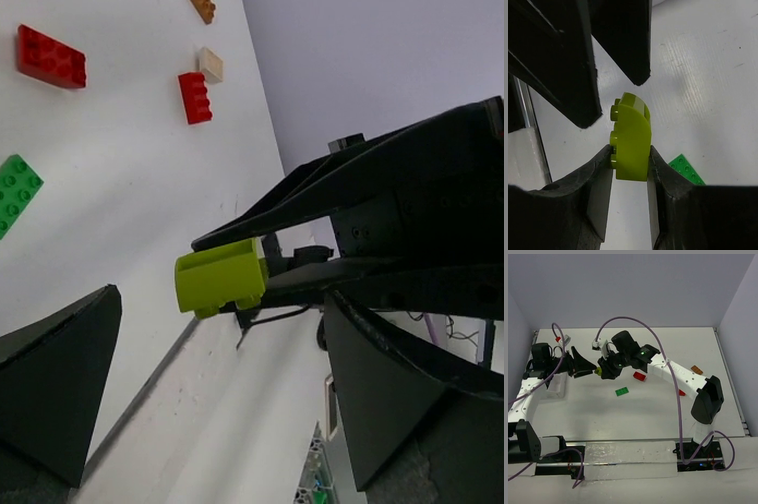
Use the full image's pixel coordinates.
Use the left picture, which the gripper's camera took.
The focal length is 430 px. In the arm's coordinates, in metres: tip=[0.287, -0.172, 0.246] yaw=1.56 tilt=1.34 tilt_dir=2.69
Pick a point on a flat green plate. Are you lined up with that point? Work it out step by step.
Flat green plate: at (2, 196)
Spot straight below the gripper: (180, 296)
Offset right in the picture: about 0.055 m, after correcting for the viewing angle (in raw pixels, the point is left of the landing spot)
Offset up in the picture: about 0.084 m
Picture right, in the arm's axes = (cos(yaw), sin(yaw)) = (cos(1.56), sin(1.56)) = (0.011, 1.000)
Picture up, in the arm's axes = (-sin(yaw), cos(yaw)) = (-1.000, 0.011)
Move = offset right * picture right + offset up * picture up = 0.055 * (0.011, 1.000) + 0.084 * (-1.000, 0.011) = (-0.083, 0.056) m
New position = tip + move = (0.287, -0.172) + (-0.083, 0.056) = (0.204, -0.116) m
Length of the move = sqrt((-0.083)^2 + 0.056^2) = 0.100 m
Lined up (within 0.02 m)? 0.100 >= 0.02, so no
